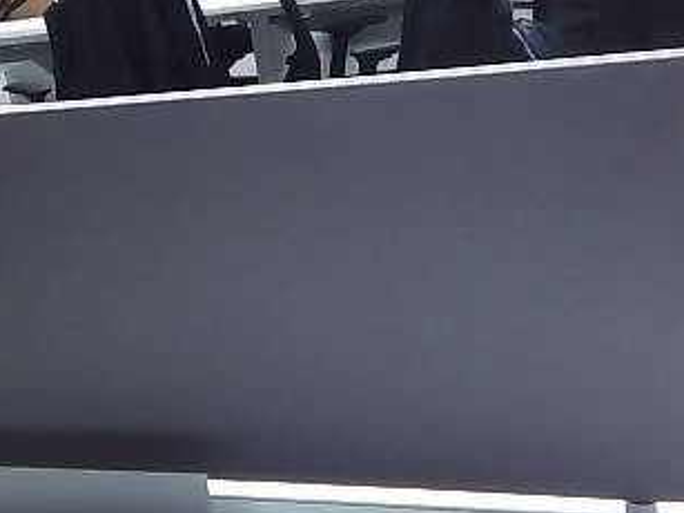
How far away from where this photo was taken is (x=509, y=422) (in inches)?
29.57

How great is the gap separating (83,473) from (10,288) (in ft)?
0.527

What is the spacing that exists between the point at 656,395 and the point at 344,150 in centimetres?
27.0

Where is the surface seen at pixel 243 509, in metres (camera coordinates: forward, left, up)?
(0.836, 0.081, -0.206)

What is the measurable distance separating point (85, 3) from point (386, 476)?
2.593 meters

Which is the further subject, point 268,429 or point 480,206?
point 268,429

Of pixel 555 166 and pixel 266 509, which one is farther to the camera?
pixel 266 509

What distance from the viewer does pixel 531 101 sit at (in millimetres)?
652

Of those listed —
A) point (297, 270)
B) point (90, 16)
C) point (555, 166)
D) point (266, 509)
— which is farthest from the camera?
point (90, 16)

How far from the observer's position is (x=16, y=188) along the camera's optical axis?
0.757 meters

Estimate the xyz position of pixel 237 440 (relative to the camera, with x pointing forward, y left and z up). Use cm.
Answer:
(81.1, 8.4, -14.6)

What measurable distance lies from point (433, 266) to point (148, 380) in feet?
0.833

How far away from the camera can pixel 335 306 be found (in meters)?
0.742

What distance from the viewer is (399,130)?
677mm

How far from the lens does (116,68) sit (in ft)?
10.322

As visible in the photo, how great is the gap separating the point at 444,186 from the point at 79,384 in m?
0.350

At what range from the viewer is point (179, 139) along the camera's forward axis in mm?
711

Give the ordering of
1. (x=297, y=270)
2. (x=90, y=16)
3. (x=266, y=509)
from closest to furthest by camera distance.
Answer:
(x=297, y=270) < (x=266, y=509) < (x=90, y=16)

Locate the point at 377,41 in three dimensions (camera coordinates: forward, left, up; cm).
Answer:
(358.3, -12.7, 76.4)

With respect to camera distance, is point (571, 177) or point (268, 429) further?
point (268, 429)

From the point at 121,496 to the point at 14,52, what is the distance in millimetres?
3677

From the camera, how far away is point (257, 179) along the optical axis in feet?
2.338

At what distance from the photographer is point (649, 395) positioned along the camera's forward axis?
720mm
